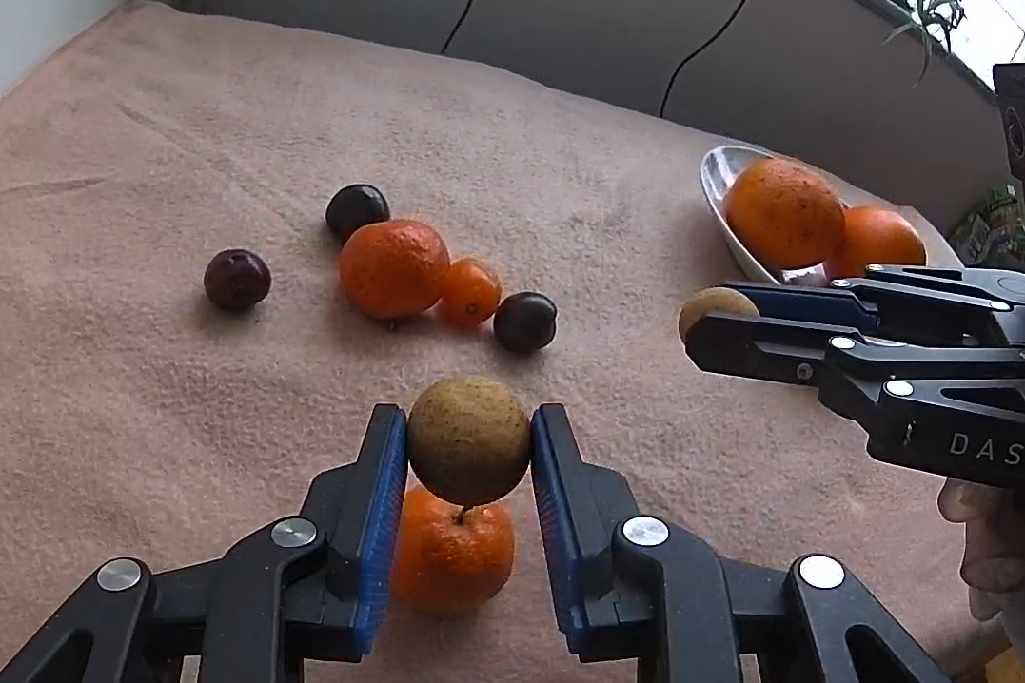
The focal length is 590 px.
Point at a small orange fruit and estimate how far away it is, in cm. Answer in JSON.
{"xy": [393, 267], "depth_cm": 20.2}
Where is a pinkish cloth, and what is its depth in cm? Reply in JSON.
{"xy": [23, 400], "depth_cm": 14.3}
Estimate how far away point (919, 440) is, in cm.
9.8
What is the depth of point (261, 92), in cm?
30.4
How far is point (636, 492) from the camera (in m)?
0.189
